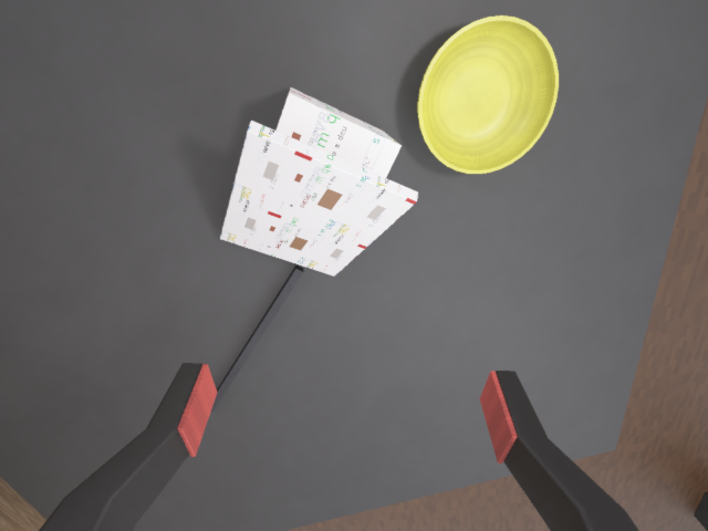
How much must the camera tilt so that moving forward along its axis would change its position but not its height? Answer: roughly 61°
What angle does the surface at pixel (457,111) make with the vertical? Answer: roughly 90°
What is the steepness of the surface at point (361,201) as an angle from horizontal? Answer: roughly 39°
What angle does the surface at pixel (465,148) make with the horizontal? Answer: roughly 36°
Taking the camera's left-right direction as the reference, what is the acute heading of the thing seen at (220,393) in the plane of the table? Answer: roughly 57°
